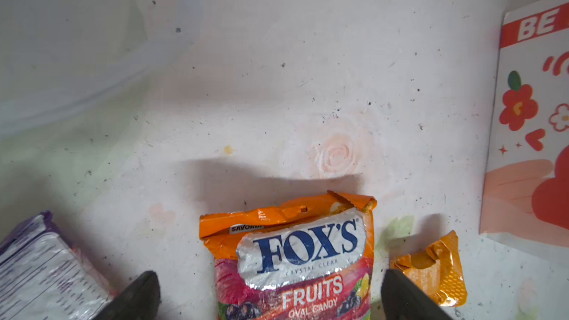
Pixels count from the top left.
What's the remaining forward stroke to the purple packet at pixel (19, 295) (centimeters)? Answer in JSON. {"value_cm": 1.9}
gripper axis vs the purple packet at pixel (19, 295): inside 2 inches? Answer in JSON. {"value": false}
